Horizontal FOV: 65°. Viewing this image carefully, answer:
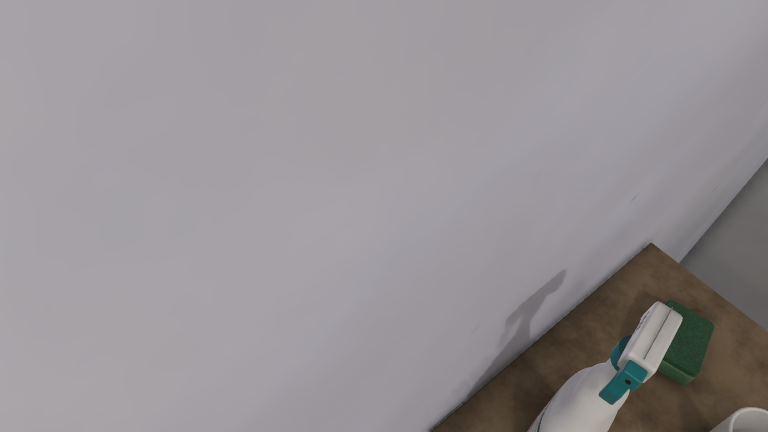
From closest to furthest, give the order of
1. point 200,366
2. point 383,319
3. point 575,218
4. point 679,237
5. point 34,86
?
1. point 34,86
2. point 200,366
3. point 383,319
4. point 575,218
5. point 679,237

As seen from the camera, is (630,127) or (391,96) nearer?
(391,96)

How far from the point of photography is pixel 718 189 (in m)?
1.105

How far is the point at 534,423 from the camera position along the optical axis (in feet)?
2.125

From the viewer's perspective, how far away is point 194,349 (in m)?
0.216

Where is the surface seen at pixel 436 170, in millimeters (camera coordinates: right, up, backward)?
(22, 19, -254)

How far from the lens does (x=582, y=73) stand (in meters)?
0.294

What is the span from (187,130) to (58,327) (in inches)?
2.58

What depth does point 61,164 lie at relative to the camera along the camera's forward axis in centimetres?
12.9

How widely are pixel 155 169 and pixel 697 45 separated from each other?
0.376 metres

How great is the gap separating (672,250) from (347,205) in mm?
1243

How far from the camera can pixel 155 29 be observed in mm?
123

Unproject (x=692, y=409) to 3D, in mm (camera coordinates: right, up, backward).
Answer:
(378, -237, -738)

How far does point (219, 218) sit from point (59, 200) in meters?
0.049

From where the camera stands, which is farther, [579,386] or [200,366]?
[579,386]

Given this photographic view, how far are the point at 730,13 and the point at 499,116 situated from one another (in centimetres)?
24.5

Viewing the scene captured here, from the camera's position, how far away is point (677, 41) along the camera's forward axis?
36.2 centimetres

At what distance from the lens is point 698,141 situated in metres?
0.635

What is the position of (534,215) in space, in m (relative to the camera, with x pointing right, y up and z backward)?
(0.100, 0.000, -0.399)

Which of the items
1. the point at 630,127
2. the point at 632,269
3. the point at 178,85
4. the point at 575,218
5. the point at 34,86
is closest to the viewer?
the point at 34,86

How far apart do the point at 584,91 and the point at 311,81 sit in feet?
0.635

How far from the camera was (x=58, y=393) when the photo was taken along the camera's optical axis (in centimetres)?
17.9

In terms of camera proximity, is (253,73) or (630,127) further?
(630,127)
